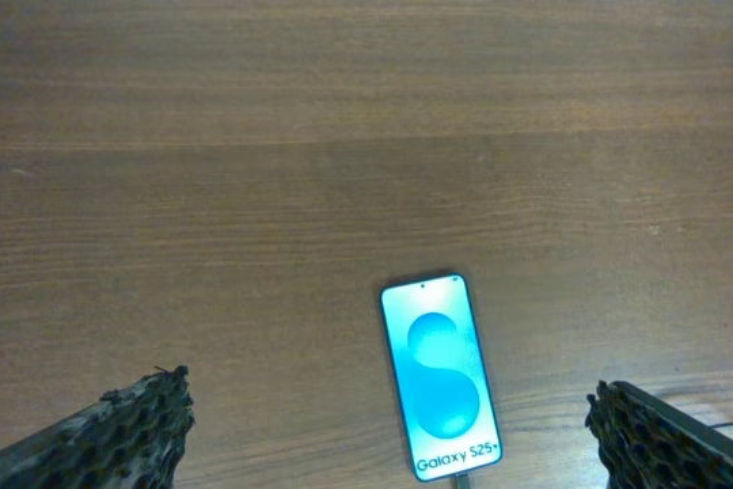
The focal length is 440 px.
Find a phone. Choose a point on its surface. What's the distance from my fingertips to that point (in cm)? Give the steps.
Where the fingertips would meet: at (395, 401), depth ≈ 9.5 cm
Phone: at (443, 386), depth ≈ 36.2 cm
Ahead = object depth - fingertip depth = 36.2 - 9.5 = 26.7 cm
Right of the fingertips ≈ 3.7 cm
Down from the fingertips ≈ 8.2 cm
Straight-line distance = sqrt(ahead^2 + right^2 + down^2) = sqrt(26.7^2 + 3.7^2 + 8.2^2) = 28.2 cm
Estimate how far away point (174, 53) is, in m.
0.377
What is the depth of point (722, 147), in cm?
45.2
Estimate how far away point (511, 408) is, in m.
0.376
